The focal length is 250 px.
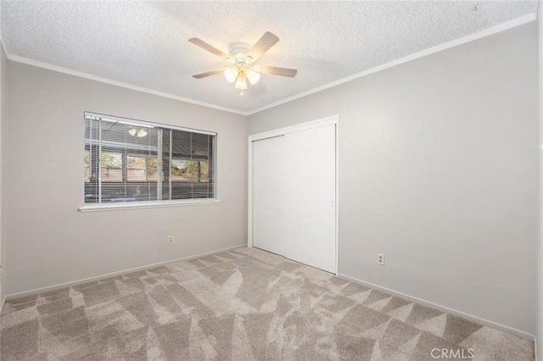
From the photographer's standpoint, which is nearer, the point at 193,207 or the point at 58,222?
the point at 58,222

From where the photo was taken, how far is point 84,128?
10.0 feet

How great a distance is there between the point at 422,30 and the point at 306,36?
988 mm

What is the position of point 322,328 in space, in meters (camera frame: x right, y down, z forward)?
(0.43, 1.24, 2.10)

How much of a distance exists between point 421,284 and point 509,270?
71 centimetres

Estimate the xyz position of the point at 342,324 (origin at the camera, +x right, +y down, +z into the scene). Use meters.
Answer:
(0.61, 1.23, 2.16)

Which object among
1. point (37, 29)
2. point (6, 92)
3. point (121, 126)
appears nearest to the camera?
point (37, 29)

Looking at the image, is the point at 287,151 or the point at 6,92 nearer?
the point at 6,92

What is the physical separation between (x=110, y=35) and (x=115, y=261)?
8.58 feet

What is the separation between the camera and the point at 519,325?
6.57 ft

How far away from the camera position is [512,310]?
2.03m

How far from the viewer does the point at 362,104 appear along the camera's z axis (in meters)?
3.02

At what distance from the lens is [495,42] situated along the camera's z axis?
2.12m

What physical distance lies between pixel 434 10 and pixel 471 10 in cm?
28

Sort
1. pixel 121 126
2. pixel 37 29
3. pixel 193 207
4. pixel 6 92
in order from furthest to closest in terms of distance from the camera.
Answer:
pixel 193 207 > pixel 121 126 > pixel 6 92 > pixel 37 29

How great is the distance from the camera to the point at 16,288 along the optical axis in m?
2.62

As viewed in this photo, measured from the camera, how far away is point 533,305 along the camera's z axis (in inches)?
76.9

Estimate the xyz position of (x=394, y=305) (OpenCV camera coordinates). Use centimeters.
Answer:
(122, 124, 249)

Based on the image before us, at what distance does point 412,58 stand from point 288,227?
269 cm

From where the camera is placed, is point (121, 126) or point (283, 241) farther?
point (283, 241)

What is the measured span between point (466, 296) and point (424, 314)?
39cm

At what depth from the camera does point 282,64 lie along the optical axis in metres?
2.77

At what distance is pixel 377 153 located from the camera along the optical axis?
2.88 metres
